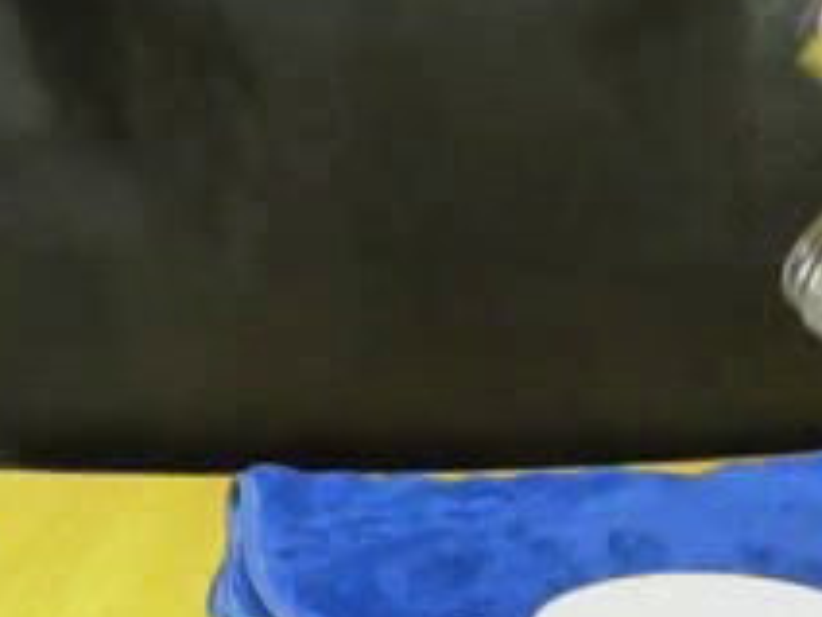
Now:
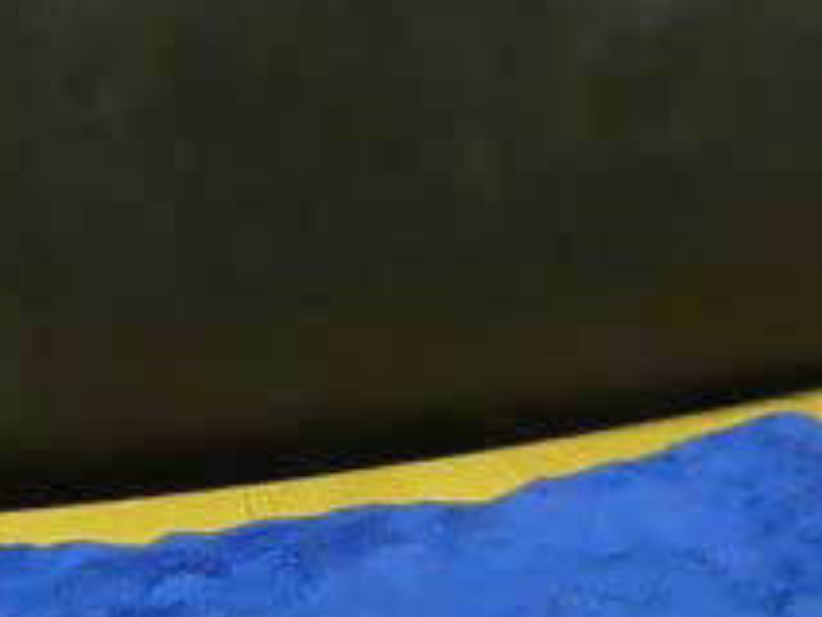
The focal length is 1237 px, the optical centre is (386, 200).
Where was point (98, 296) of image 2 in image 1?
[409, 316]
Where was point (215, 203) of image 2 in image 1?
[506, 254]
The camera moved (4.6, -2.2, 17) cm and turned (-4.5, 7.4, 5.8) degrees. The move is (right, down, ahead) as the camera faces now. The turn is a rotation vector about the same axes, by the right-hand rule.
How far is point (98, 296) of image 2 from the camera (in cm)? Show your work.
Same point in image 1: (409, 316)
Lens distortion: too large to triangulate
Depth ≈ 48.0 cm
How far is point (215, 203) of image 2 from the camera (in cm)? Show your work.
Same point in image 1: (506, 254)
Lens distortion: small
With the camera's turn undone = (506, 254) rotated by (4.5, -7.4, -5.8) degrees = (346, 153)
Shift in x = 346 - 215 = 131 px
Pixels from centre = 346 - 386 = -40 px
Depth = (focal length × move right - pixels from centre × move ahead) / shift = (1237 × 4.6 - (-40) × 17) / 131 = (5690.2 - (-680)) / 131 = 6370.2 / 131 = 48.6 cm
